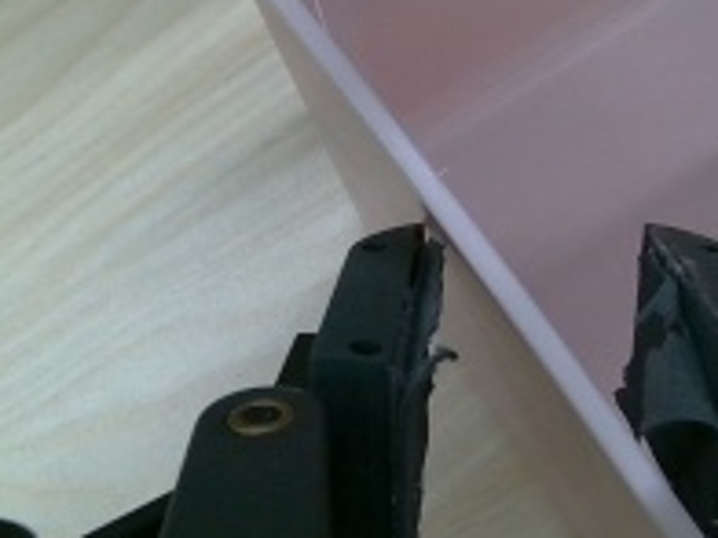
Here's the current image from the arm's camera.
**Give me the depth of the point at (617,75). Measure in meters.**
0.214 m.

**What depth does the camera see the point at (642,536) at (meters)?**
0.079 m.

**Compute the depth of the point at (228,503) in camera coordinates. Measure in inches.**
2.5 in.

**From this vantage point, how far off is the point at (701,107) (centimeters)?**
20.7 cm.

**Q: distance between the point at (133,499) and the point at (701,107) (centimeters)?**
17.9 cm.

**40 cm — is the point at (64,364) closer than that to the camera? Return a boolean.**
True

